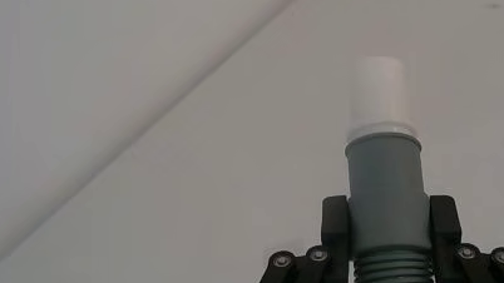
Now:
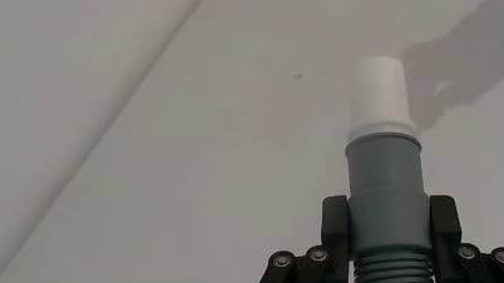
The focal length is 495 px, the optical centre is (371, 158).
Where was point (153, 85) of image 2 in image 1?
out of view
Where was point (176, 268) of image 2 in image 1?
[326, 172]
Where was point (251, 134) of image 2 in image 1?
[437, 56]
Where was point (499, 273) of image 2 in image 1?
on the gripper
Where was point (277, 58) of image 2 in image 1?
out of view
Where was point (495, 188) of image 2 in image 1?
out of view
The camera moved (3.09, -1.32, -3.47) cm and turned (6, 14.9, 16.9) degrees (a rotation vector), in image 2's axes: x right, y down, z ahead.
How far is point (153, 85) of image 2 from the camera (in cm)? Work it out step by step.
Same point in image 1: out of view, so can't triangulate
Estimated depth ≈ 41.2 cm
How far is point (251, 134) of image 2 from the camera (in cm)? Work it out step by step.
Same point in image 1: (437, 56)
Lens distortion: small
Corrected for the turn = (437, 56) rotated by (-6, -14.9, -16.9) degrees = (285, 112)
Disparity in x = 285 − 251 = 34 px
Pixels from centre = 285 − 371 = -86 px
Depth = (focal length × move right − pixels from centre × move ahead) / disparity = (495 × 3.09 − (-86) × (-3.47)) / 34 = (1529.55 − 298.42) / 34 = 1231.13 / 34 = 36.2 cm
